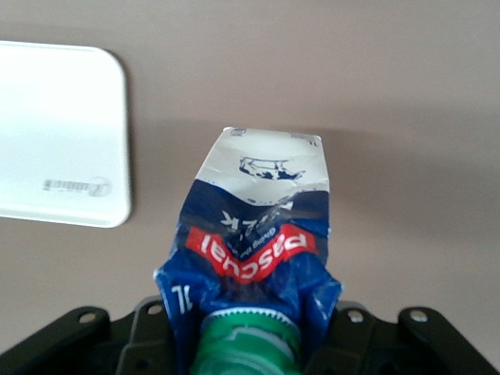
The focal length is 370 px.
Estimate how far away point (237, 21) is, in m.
0.385
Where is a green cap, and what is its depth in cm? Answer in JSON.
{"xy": [246, 341], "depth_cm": 9.4}
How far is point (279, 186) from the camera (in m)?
0.177
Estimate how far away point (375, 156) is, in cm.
40.9
